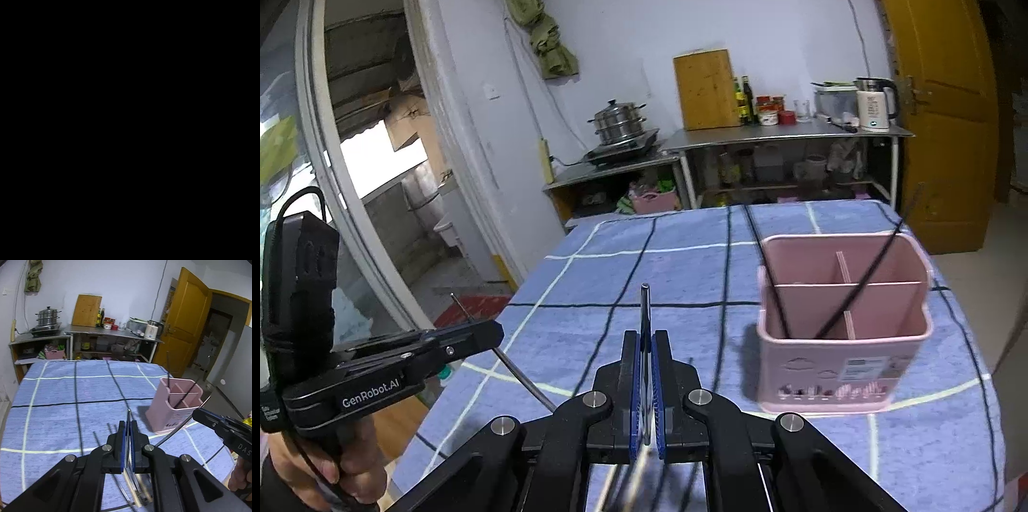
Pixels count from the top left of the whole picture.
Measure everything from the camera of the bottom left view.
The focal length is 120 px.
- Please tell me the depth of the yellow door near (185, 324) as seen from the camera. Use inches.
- About 56.4 in.
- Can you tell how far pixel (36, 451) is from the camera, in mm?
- About 194 mm.
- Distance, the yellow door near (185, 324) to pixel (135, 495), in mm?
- About 1906 mm.
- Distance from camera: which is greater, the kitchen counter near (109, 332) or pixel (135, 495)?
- The kitchen counter near (109, 332).
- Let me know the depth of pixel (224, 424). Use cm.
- About 10.2 cm.
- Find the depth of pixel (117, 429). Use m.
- About 0.314 m.
